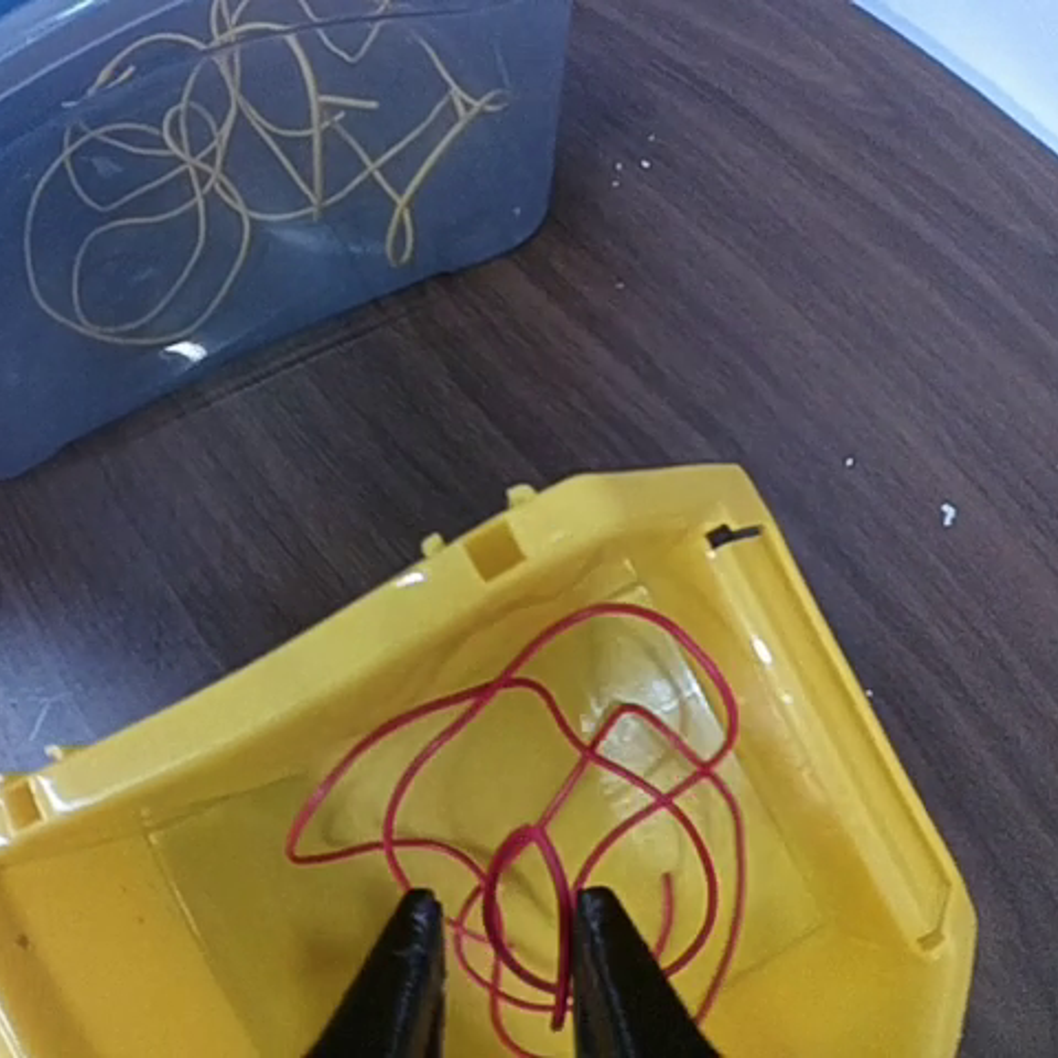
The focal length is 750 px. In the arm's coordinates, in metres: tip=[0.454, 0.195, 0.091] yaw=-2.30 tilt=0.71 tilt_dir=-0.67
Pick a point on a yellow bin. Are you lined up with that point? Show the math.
Yellow bin: pixel (120, 909)
Going straight down, the gripper lands at: (524, 849)
Gap right in the picture ≈ -0.089 m
Gap up in the picture ≈ -0.016 m
Picture right, in the arm's axes = (cos(yaw), sin(yaw)) = (cos(-2.30), sin(-2.30)) = (-0.666, -0.746)
Picture up, in the arm's axes = (-sin(yaw), cos(yaw)) = (0.746, -0.666)
Move = gap right × picture right + gap up × picture up = -0.089 × (-0.666, -0.746) + (-0.016) × (0.746, -0.666) = (0.047, 0.077) m
Goal = tip + move = (0.454, 0.195) + (0.047, 0.077) = (0.501, 0.272) m
Distance to move = √(0.047² + 0.077²) = 0.090 m
Lined up (within 0.02 m)? 0.090 ≥ 0.02, so no
